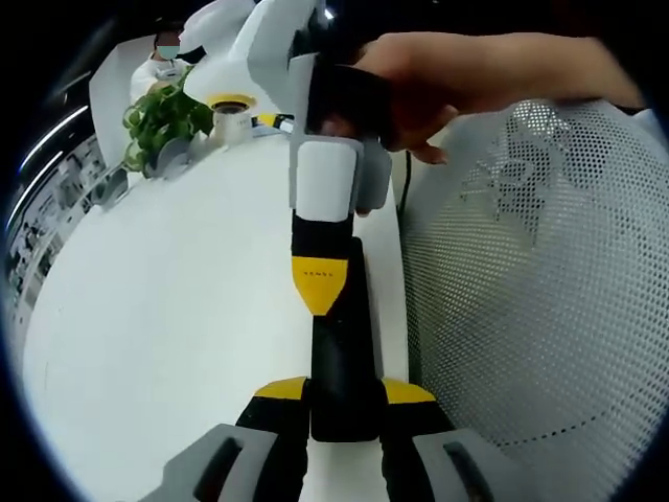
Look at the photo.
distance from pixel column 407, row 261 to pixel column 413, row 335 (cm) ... 7.2
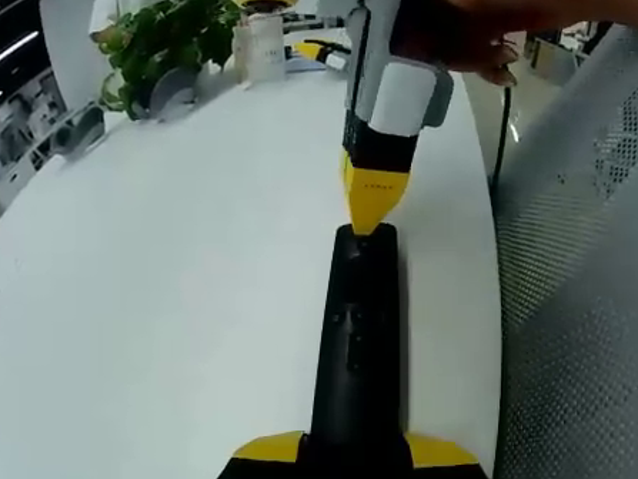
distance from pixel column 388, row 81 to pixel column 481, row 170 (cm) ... 17.8
